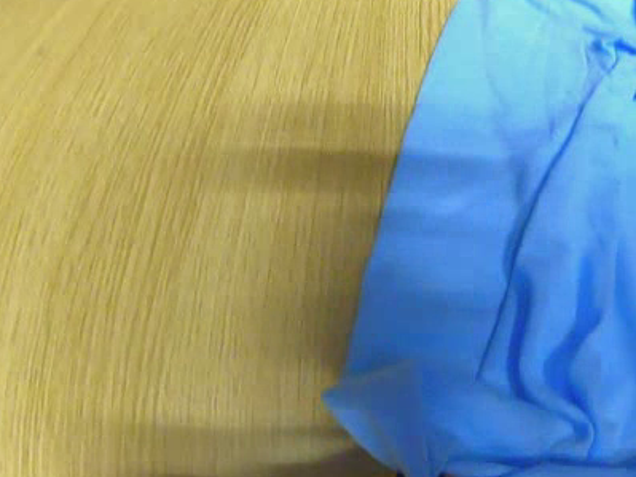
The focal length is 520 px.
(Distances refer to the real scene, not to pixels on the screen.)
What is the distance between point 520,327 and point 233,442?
0.427 ft

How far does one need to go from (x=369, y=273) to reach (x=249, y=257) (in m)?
0.054

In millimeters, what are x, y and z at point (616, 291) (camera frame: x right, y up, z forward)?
(134, -26, 201)

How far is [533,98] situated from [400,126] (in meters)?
0.082

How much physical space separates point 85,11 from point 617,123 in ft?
1.310

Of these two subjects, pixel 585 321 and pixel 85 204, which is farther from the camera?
pixel 85 204

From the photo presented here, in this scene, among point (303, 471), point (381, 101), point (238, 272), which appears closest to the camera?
point (303, 471)

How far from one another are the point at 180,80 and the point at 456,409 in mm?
254

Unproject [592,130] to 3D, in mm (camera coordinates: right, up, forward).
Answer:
(148, 72, 247)

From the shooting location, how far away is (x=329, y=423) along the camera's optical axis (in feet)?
0.620

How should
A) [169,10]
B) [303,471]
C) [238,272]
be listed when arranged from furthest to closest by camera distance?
[169,10]
[238,272]
[303,471]

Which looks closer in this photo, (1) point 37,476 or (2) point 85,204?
(1) point 37,476

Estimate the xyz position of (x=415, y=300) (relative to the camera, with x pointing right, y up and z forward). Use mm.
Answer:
(41, -30, 211)

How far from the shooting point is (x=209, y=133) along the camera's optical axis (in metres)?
0.266

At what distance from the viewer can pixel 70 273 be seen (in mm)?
228

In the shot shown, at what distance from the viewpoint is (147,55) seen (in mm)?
307

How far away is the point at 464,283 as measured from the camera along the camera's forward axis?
0.213 m

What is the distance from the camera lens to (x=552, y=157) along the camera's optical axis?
0.241 m

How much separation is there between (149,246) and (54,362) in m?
0.076

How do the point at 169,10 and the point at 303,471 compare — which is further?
the point at 169,10

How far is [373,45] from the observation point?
0.298m

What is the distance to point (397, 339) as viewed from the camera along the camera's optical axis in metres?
0.202

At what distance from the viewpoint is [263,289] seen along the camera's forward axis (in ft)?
0.720
